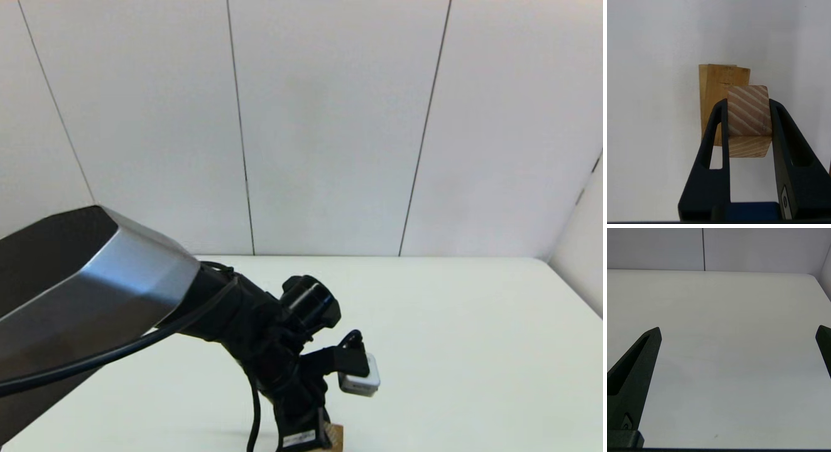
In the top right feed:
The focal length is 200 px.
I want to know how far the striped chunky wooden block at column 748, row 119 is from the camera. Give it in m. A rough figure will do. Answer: around 0.11 metres
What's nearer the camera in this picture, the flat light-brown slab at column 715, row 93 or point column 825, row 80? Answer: the flat light-brown slab at column 715, row 93
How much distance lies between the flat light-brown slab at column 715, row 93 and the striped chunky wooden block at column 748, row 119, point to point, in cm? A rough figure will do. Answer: around 5 centimetres
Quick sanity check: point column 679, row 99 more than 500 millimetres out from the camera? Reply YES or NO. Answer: NO
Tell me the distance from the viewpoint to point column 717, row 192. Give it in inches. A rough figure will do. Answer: around 3 inches
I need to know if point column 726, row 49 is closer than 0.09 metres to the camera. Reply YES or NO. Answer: NO
